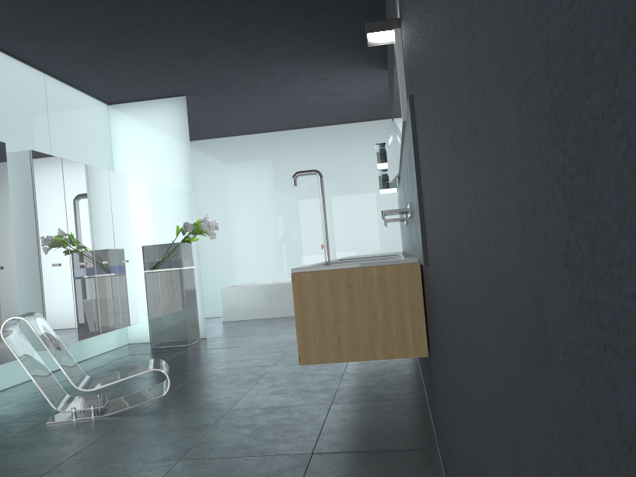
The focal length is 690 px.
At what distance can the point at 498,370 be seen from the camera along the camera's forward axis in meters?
1.14

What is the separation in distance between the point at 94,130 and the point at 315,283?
733 centimetres

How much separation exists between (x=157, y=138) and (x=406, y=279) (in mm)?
7669

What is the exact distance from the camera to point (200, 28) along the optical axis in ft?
25.3

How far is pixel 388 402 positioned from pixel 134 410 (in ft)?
6.89

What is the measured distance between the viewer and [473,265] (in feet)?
4.50

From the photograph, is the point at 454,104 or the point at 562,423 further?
the point at 454,104

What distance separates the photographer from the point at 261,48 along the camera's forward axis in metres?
8.68

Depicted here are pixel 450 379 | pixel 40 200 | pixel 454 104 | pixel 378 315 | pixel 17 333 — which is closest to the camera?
pixel 454 104

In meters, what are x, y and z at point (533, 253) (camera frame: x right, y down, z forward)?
(0.24, 0.02, 0.77)

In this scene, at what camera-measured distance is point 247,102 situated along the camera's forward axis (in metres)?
11.6

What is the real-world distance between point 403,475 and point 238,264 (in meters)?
11.2

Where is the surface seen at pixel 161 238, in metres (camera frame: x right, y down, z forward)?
(-2.44, 0.01, 10.68)

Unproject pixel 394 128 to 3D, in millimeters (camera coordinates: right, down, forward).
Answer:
(731, -1052, 6631)

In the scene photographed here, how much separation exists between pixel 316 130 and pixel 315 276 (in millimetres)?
10659

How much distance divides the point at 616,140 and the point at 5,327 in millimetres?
5694

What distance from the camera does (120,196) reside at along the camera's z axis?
9.91 m

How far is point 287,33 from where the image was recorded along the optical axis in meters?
8.20

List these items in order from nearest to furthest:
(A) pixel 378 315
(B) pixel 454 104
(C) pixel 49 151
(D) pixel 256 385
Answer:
1. (B) pixel 454 104
2. (A) pixel 378 315
3. (D) pixel 256 385
4. (C) pixel 49 151

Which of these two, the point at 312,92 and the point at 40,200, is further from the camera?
the point at 312,92

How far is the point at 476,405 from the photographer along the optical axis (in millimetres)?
1558

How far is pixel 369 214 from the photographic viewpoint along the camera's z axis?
14.2 meters

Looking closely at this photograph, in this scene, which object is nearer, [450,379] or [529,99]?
[529,99]
